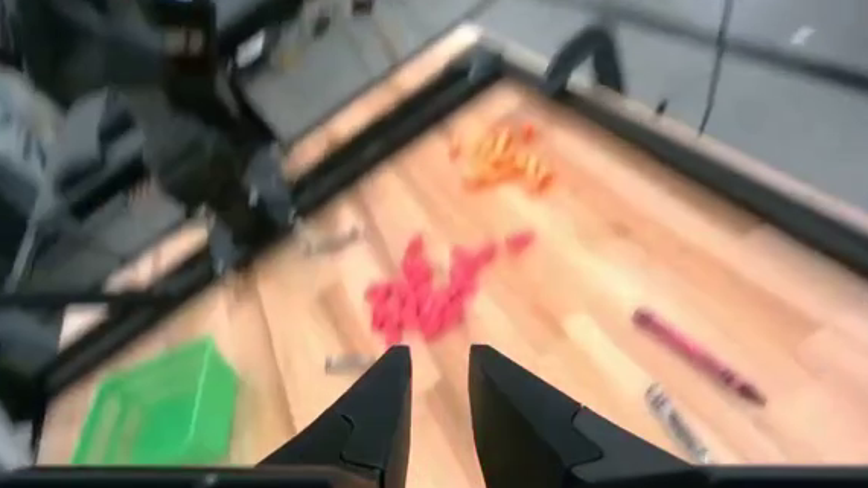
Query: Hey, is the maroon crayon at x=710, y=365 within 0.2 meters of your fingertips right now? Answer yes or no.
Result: No
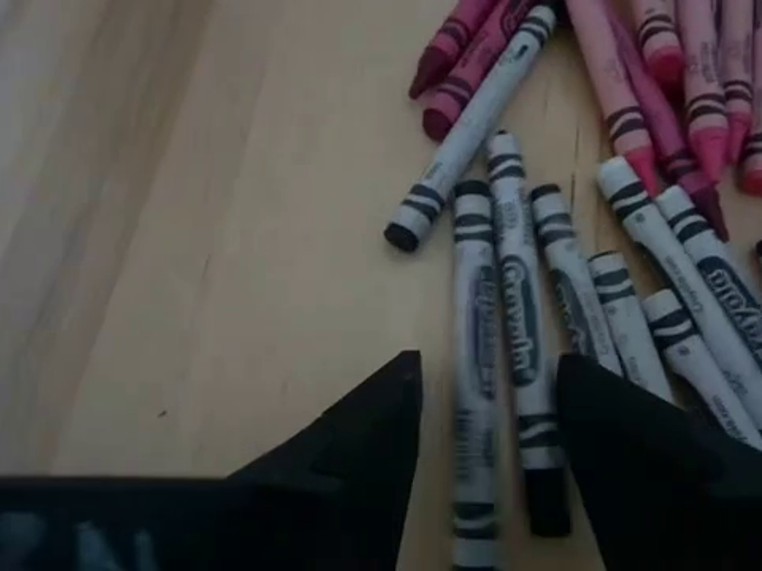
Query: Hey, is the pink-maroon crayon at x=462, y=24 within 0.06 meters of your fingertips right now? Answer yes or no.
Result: No
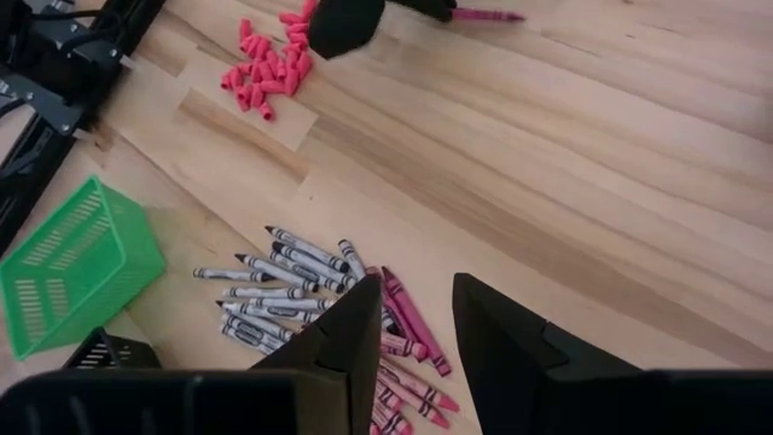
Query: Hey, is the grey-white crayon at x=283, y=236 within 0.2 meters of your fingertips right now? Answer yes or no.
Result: No
